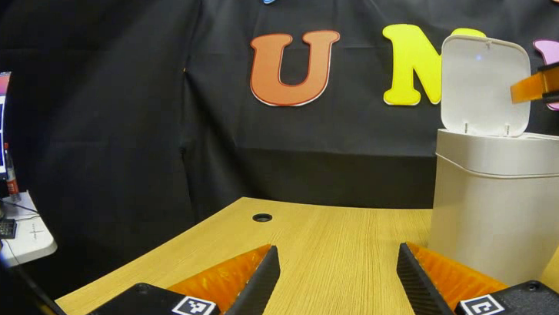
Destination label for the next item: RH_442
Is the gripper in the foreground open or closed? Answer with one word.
Open
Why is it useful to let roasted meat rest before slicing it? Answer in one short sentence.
Resting helps the meat keep more of its juices when it is cut.
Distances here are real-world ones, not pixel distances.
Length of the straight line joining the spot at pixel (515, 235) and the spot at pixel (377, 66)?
22.6 inches
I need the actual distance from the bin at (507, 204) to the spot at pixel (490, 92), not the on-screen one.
9.3 inches
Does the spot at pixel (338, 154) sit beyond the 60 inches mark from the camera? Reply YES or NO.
NO
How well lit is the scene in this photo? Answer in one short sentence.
The tabletop is brightly and evenly lit, while the black curtain behind it stays dark.
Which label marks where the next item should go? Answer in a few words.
Label RH_442
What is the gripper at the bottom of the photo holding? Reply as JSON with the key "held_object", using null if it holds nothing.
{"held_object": null}
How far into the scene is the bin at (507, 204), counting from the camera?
6.3 inches
